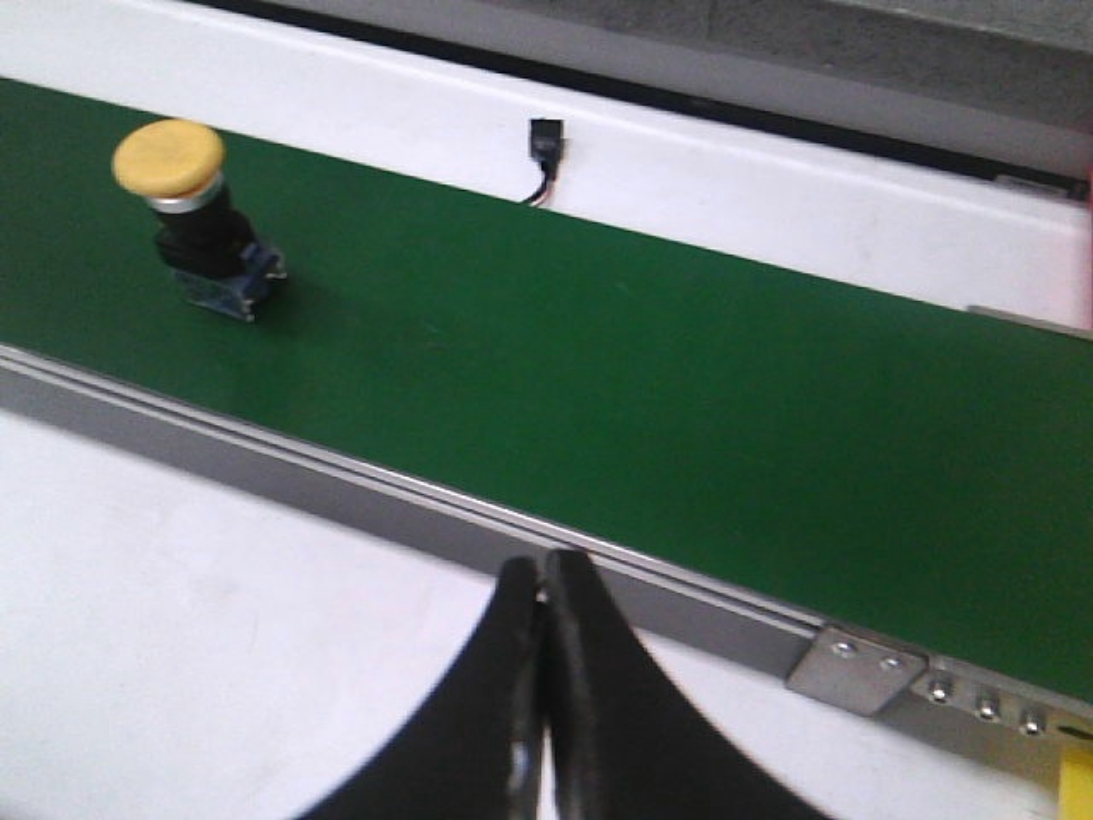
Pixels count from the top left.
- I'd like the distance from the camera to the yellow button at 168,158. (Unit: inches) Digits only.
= 11.6
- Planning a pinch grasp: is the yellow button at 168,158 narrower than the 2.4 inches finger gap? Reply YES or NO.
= YES.
